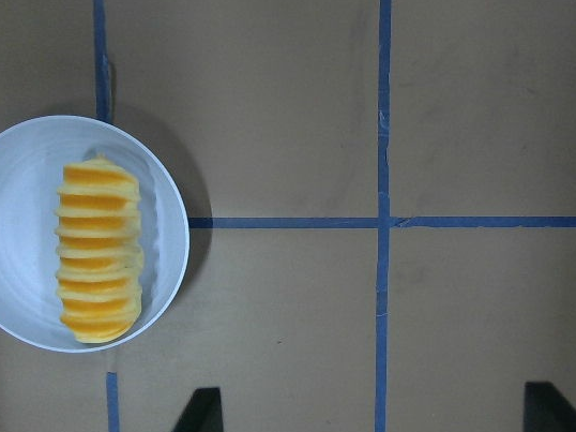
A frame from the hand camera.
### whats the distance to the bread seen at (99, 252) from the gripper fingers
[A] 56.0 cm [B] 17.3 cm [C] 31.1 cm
C

